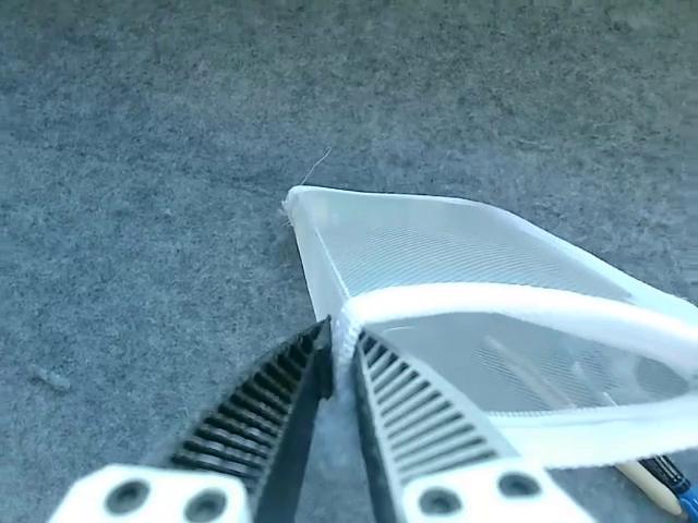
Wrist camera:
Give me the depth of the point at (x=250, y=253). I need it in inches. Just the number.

12.8

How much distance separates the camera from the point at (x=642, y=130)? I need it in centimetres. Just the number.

34.4

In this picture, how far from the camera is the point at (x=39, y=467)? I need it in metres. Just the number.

0.293

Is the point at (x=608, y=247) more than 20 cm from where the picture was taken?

Yes

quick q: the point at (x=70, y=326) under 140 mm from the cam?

No

